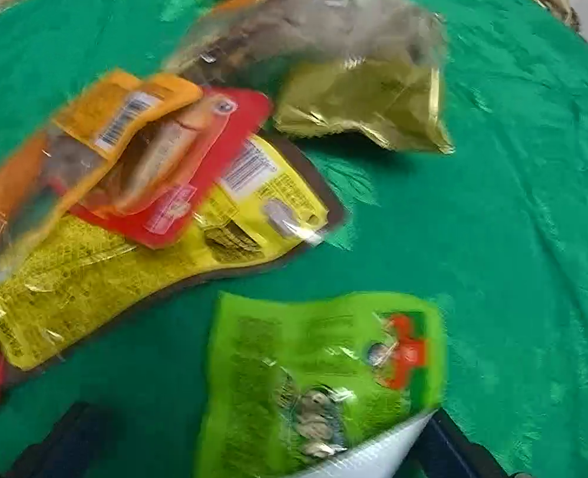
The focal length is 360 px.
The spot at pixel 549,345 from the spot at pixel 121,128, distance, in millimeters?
201

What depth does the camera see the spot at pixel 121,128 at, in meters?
0.130

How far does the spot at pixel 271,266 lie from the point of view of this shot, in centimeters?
13.0

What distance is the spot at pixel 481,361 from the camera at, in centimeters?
12.1

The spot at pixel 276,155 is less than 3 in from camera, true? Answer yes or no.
No.

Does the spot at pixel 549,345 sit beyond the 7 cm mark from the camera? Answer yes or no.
Yes.

